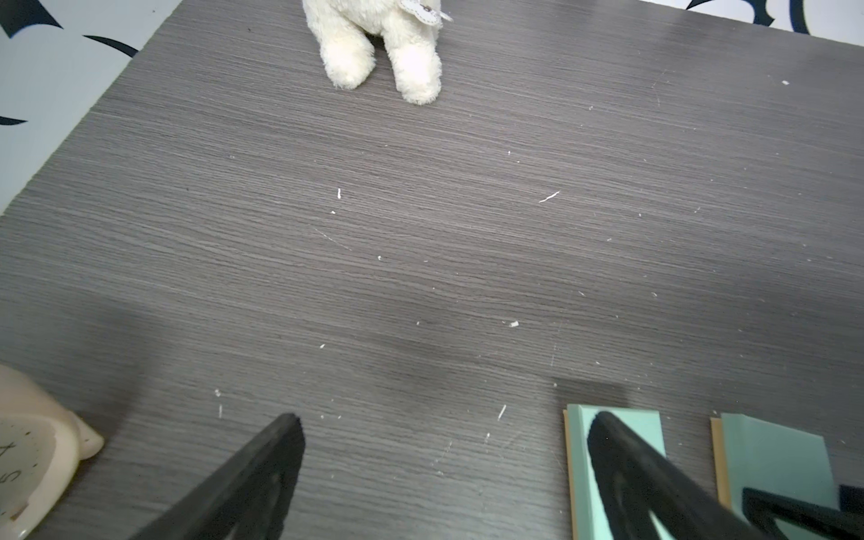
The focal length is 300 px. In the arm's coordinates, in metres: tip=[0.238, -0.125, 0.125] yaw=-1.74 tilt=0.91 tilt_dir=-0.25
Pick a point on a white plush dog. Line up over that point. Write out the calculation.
White plush dog: pixel (406, 21)
Where the gripper would land: (423, 421)
Offset right in the picture ≈ -0.023 m
Offset up in the picture ≈ 0.290 m
Picture right, in the arm's axes = (cos(yaw), sin(yaw)) = (cos(-1.74), sin(-1.74)) = (-0.168, -0.986)
Picture up, in the arm's axes = (-sin(yaw), cos(yaw)) = (0.986, -0.168)
Move = offset right × picture right + offset up × picture up = -0.023 × (-0.168, -0.986) + 0.290 × (0.986, -0.168) = (0.290, -0.026) m
Target = tip + move = (0.238, -0.125) + (0.290, -0.026) = (0.528, -0.151) m
Distance to move = √(0.290² + (-0.026)²) = 0.291 m
Lined up to begin with (within 0.02 m)? 0.291 ≥ 0.02, so no
